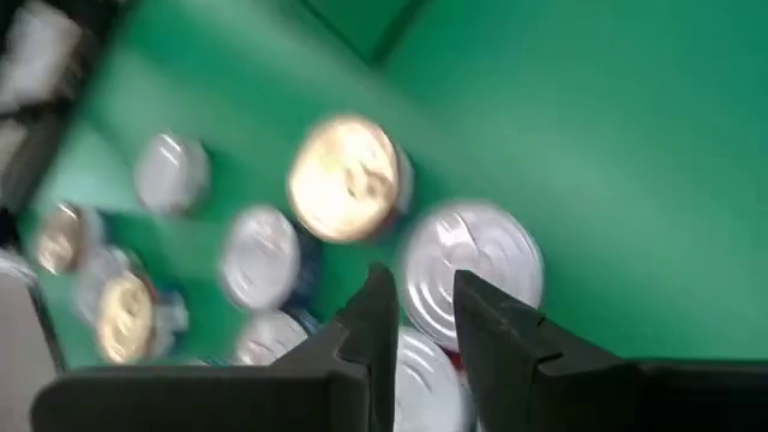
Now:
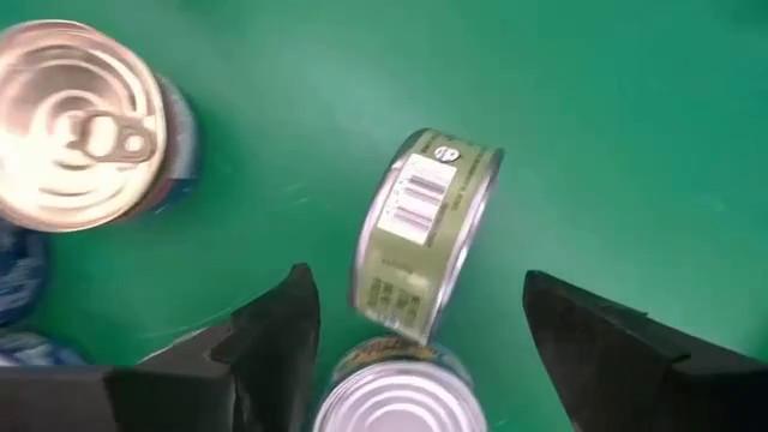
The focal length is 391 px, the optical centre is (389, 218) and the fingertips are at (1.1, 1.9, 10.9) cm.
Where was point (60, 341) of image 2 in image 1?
[318, 318]
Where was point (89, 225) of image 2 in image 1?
[347, 239]
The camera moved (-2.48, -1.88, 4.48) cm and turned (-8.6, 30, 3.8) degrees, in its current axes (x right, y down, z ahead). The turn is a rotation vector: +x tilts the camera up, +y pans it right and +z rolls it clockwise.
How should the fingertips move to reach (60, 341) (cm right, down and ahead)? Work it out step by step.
Same point in image 1: (318, 318)
Lens distortion: small
With the camera's turn undone = (318, 318) rotated by (8.6, -30, -3.8) degrees = (72, 288)
Parallax in y = 288 - 341 = -53 px
Pixels from centre = 288 - 218 = 70 px
Depth = (focal length * move down - pixels from centre * move ahead) / parallax = (391 * (-1.88) - 70 * 4.48) / (-53) = (-735.08 - 313.6) / (-53) = -1048.68 / (-53) = 19.8 cm
Right of the camera ≈ -17.0 cm
Down from the camera ≈ 6.3 cm
From the fingertips = (right, down, depth) - fingertips = (-17.0, 6.3, 19.8) - (1.1, 1.9, 10.9) = (-18.1, 4.4, 8.9) cm
Between the fingers? no
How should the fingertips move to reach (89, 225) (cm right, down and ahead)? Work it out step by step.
Same point in image 1: (347, 239)
Lens distortion: small
With the camera's turn undone = (347, 239) rotated by (8.6, -30, -3.8) degrees = (103, 188)
Parallax in y = 188 - 225 = -37 px
Pixels from centre = 188 - 218 = -30 px
Depth = (focal length * move down - pixels from centre * move ahead) / parallax = (391 * (-1.88) - (-30) * 4.48) / (-37) = (-735.08 - (-134.4)) / (-37) = -600.68 / (-37) = 16.2 cm
Right of the camera ≈ -12.6 cm
Down from the camera ≈ 0.3 cm
From the fingertips = (right, down, depth) - fingertips = (-12.6, 0.3, 16.2) - (1.1, 1.9, 10.9) = (-13.7, -1.6, 5.3) cm
Between the fingers? no
